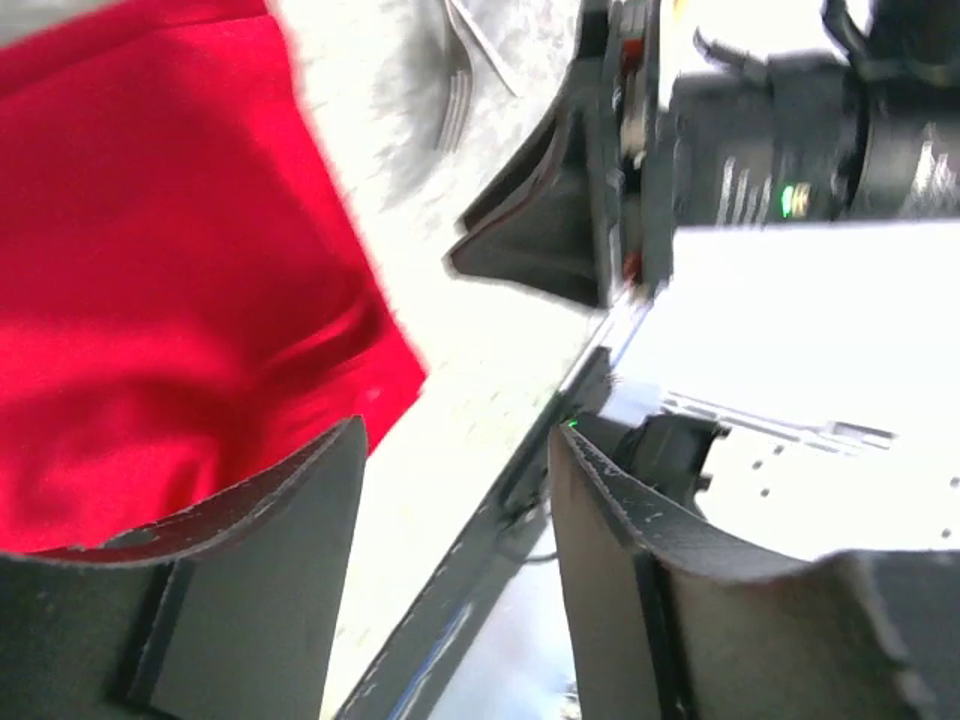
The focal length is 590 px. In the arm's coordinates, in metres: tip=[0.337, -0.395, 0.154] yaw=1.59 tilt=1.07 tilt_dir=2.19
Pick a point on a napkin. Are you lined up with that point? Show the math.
Napkin: at (167, 287)
Spot straight below the gripper: (166, 337)
Offset right in the picture ≈ 0.003 m
Offset up in the picture ≈ 0.019 m
Picture right, in the arm's axes = (cos(yaw), sin(yaw)) = (cos(1.59), sin(1.59)) = (-0.019, 1.000)
Picture up, in the arm's axes = (-sin(yaw), cos(yaw)) = (-1.000, -0.019)
Move = offset right × picture right + offset up × picture up = 0.003 × (-0.019, 1.000) + 0.019 × (-1.000, -0.019) = (-0.019, 0.003) m
Target = tip + move = (0.337, -0.395) + (-0.019, 0.003) = (0.318, -0.392) m
Length of the move = √((-0.019)² + 0.003²) = 0.019 m
Lined up (within 0.02 m)? 0.019 < 0.02, so yes
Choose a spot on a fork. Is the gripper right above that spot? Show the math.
Fork: at (458, 93)
Spot straight below the gripper: (166, 337)
Offset right in the picture ≈ 0.179 m
Offset up in the picture ≈ 0.095 m
Picture right, in the arm's axes = (cos(yaw), sin(yaw)) = (cos(1.59), sin(1.59)) = (-0.019, 1.000)
Picture up, in the arm's axes = (-sin(yaw), cos(yaw)) = (-1.000, -0.019)
Move = offset right × picture right + offset up × picture up = 0.179 × (-0.019, 1.000) + 0.095 × (-1.000, -0.019) = (-0.098, 0.177) m
Target = tip + move = (0.337, -0.395) + (-0.098, 0.177) = (0.239, -0.218) m
Length of the move = √((-0.098)² + 0.177²) = 0.202 m
Lined up (within 0.02 m)? 0.202 ≥ 0.02, so no
